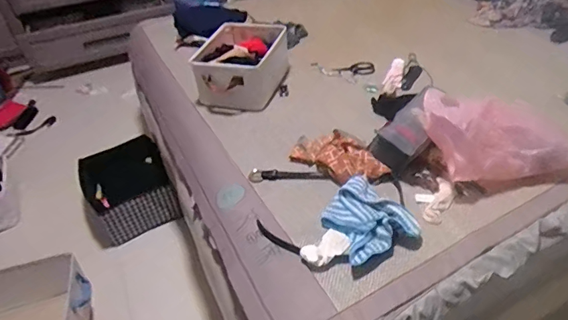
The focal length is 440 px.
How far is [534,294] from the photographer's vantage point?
1114mm

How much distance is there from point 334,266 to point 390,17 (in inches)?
52.33

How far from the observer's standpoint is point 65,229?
1.75 metres

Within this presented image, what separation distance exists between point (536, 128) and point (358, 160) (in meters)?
0.44

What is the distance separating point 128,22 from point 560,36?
2116mm

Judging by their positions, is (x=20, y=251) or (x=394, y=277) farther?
(x=20, y=251)

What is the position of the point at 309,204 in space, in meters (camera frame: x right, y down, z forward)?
(0.068, 0.114, 1.150)

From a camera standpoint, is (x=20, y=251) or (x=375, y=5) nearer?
(x=20, y=251)

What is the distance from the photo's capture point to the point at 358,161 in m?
1.13

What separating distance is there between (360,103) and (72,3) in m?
1.63

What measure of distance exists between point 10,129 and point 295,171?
152.8 cm

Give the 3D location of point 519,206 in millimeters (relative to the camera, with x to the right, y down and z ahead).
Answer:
(569, 114, 1028)

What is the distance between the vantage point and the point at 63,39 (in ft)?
7.60

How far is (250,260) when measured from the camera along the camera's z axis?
1040 millimetres

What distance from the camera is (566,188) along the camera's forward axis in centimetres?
106.7

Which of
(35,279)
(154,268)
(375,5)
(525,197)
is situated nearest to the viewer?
(525,197)

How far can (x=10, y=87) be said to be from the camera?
2.29 meters

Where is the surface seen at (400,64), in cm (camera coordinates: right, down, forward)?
(41.5, -33.7, 152.2)

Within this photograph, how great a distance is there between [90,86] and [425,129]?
182.5cm

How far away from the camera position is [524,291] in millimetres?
1036

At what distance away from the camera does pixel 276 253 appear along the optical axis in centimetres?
102.2

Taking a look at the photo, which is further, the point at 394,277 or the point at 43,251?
the point at 43,251

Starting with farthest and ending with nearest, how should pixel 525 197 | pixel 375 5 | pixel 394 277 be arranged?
pixel 375 5, pixel 525 197, pixel 394 277
